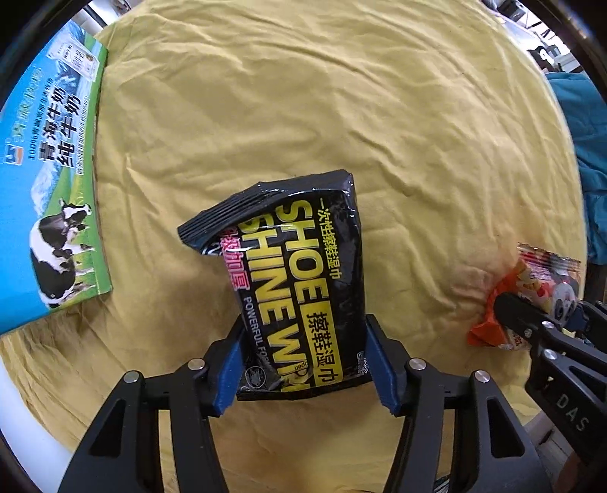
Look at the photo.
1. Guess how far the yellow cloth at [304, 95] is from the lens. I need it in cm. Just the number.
12.7
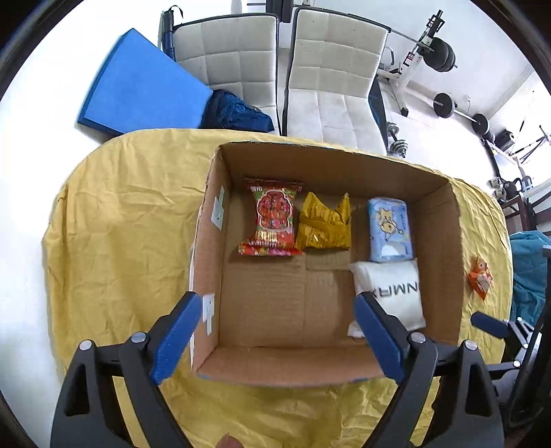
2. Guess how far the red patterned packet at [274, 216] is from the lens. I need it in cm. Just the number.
27.2
